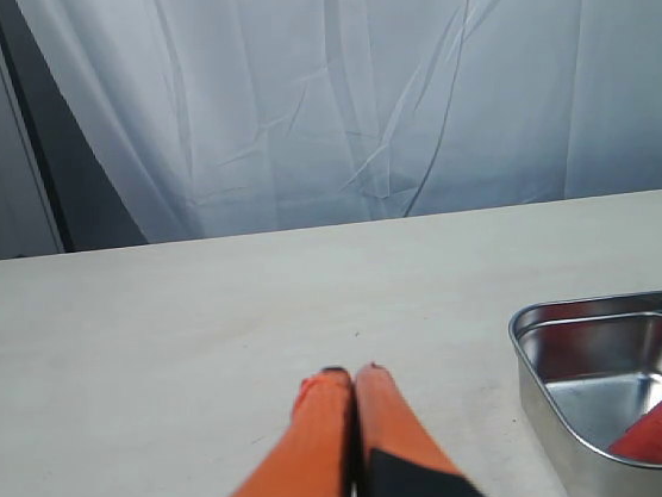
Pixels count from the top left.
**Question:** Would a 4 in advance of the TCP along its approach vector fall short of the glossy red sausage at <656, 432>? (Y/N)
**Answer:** Y.

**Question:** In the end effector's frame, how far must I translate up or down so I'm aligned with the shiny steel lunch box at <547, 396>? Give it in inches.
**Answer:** 4.8 in down.

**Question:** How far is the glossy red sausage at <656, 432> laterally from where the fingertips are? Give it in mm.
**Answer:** 181 mm right.

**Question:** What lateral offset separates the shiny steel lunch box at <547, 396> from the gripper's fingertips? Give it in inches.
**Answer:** 4.5 in right.

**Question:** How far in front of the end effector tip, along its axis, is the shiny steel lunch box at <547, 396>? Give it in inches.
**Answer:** Approximately 7.4 in.

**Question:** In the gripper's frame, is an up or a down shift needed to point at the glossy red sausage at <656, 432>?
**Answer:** Down.

